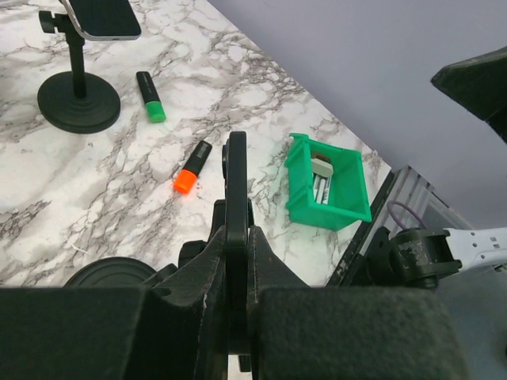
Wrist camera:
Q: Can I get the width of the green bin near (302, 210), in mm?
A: Roughly 131 mm.
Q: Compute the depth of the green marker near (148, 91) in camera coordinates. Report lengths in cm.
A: Roughly 52.6 cm.
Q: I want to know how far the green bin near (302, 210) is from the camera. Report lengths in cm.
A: Roughly 49.9 cm.
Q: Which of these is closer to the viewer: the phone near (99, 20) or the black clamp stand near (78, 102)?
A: The phone.
